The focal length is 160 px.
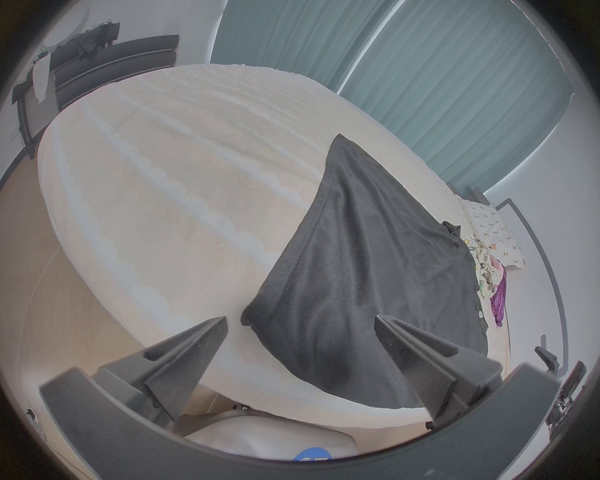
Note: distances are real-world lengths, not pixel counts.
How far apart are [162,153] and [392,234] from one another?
1.014ft

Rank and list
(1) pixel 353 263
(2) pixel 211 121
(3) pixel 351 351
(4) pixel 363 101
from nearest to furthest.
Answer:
(3) pixel 351 351 → (1) pixel 353 263 → (2) pixel 211 121 → (4) pixel 363 101

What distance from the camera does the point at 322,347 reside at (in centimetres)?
10.7

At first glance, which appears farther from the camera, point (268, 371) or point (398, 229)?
point (398, 229)

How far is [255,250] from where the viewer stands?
0.418 ft

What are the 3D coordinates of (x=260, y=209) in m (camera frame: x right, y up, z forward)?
(-0.037, 0.029, 0.148)

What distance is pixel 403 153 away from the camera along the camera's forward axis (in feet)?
2.240

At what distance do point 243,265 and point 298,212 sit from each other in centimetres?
7.9

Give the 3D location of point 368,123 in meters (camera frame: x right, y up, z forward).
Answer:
(0.353, 0.599, 0.682)

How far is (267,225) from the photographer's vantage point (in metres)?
0.143

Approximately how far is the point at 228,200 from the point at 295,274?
0.291 ft

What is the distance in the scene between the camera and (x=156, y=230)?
0.325 ft

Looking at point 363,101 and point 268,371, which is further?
point 363,101

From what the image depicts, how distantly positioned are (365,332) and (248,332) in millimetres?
94

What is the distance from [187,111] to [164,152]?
12.0 cm

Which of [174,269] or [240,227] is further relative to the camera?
[240,227]

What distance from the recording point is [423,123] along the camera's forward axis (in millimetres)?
1008

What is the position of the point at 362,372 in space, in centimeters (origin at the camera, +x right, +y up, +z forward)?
(5.3, -11.2, 10.8)

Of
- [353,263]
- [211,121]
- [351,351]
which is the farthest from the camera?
[211,121]

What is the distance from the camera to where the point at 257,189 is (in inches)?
6.24

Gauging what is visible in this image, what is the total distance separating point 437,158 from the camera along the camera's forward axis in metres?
1.162

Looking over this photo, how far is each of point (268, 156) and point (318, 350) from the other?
0.216 metres

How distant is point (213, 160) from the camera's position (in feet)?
0.503
